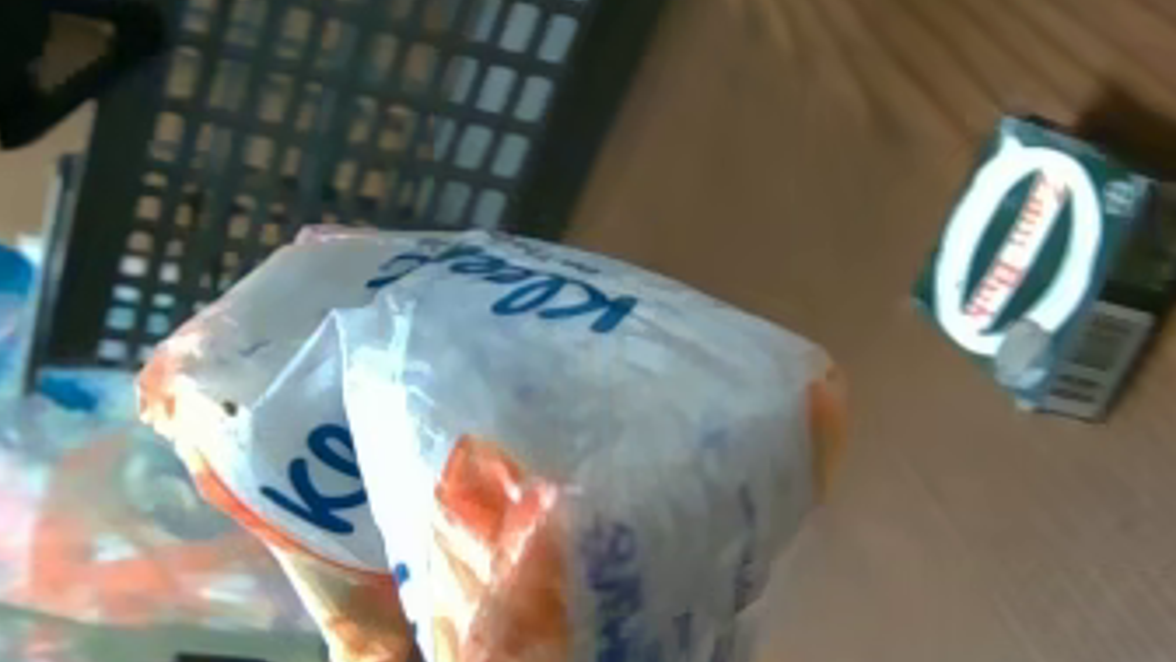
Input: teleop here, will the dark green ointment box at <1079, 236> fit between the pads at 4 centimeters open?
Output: nope
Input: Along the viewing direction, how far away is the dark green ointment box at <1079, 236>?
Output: 27.8 centimeters
